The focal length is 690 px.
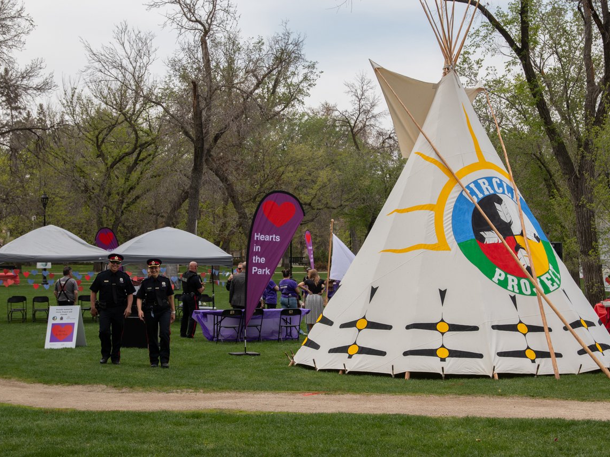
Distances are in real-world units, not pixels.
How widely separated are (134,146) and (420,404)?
1168 inches

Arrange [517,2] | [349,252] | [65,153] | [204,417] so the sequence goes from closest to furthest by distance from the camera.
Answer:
[204,417]
[517,2]
[349,252]
[65,153]

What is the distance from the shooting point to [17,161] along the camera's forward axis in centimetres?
2910

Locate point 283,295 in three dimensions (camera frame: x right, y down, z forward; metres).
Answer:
(-0.57, 1.74, 17.86)

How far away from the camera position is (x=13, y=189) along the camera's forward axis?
1613 inches

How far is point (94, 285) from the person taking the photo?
40.0 ft

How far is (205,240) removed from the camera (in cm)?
2153

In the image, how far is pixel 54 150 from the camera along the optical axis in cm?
3452

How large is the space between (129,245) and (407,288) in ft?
38.6

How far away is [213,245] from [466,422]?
15.5m

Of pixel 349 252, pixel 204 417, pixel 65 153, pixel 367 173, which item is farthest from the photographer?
pixel 367 173

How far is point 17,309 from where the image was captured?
21.3 meters

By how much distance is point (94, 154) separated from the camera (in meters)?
37.3

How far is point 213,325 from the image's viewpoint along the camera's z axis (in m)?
16.1

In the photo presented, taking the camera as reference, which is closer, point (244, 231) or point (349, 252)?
point (349, 252)

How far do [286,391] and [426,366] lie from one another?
2227 mm

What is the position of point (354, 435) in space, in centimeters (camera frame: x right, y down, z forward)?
(49, 205, 682)

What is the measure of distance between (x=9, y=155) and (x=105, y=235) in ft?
20.4

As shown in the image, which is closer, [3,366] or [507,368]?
[507,368]

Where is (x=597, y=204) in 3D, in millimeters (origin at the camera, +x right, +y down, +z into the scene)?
(7771, -647, 18279)

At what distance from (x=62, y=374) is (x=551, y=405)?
7560mm

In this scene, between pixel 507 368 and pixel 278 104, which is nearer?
pixel 507 368

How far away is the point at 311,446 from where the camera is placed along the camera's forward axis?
6430 millimetres
